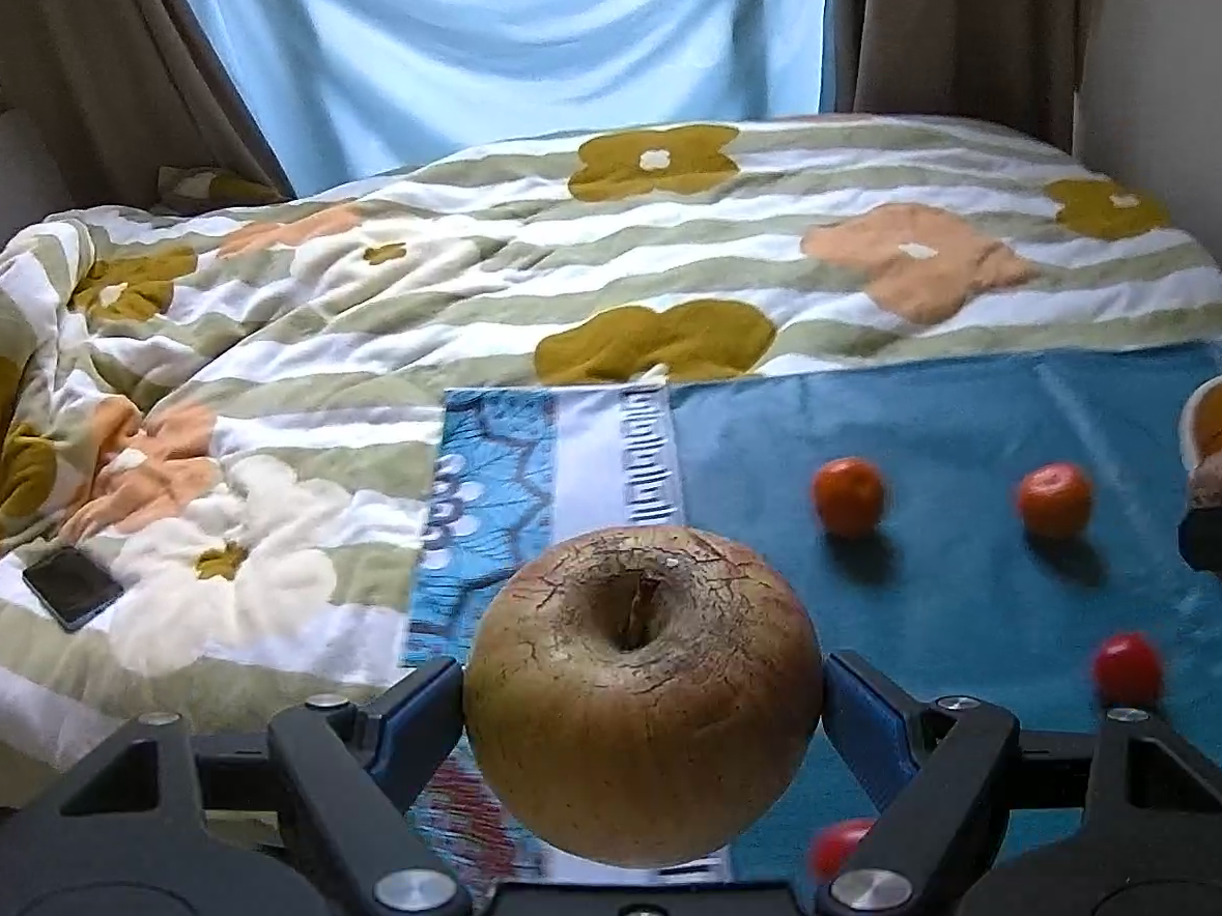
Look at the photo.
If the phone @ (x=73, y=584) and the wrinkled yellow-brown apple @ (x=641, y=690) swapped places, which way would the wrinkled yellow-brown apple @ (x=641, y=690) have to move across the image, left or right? Left
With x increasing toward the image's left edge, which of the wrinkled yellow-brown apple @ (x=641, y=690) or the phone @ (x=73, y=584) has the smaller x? The wrinkled yellow-brown apple
